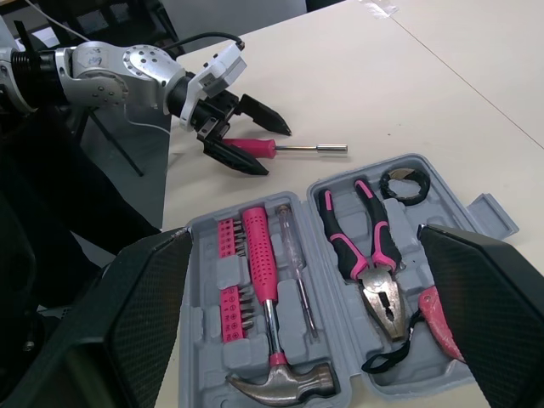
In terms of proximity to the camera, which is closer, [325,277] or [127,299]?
[127,299]

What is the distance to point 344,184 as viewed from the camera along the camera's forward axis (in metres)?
0.331

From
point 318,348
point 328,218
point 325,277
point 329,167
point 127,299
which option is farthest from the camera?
point 329,167

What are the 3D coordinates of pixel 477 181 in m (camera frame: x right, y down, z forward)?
(0.188, -0.021, 0.308)

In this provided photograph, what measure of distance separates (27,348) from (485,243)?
328mm

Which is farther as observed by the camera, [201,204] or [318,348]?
[201,204]

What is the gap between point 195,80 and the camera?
0.353 meters

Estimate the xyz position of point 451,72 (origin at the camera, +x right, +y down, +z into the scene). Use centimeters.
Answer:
(23.0, -17.0, 42.9)

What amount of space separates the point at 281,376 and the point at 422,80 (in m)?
0.394

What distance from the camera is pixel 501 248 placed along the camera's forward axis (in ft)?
0.233

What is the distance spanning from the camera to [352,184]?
33.1 cm

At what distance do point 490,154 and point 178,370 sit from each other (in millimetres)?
345

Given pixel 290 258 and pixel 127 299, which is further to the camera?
pixel 290 258

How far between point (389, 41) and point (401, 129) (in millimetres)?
224

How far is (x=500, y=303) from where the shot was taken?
0.065 m

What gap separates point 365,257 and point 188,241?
20.6cm

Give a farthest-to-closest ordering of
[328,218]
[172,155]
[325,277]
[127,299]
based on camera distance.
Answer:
[172,155]
[328,218]
[325,277]
[127,299]

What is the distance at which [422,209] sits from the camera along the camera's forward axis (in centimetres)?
29.3

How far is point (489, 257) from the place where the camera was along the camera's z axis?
0.069 metres

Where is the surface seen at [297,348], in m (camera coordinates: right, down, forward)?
(0.017, 0.103, 0.238)

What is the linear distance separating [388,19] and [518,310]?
62.7 centimetres

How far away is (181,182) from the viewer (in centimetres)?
41.8

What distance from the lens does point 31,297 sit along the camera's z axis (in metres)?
0.262
